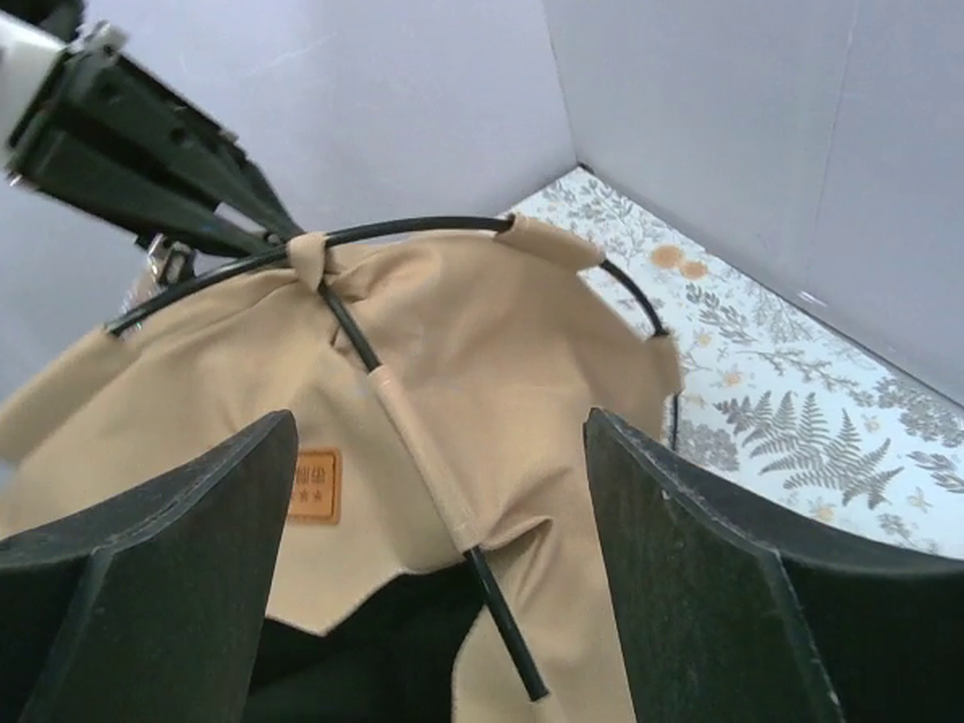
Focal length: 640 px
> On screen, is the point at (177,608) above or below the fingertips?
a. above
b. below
b. below
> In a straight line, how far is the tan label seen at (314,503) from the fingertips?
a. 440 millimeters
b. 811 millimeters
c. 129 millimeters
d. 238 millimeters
c. 129 millimeters
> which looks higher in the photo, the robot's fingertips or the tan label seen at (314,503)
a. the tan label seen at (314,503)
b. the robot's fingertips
b. the robot's fingertips
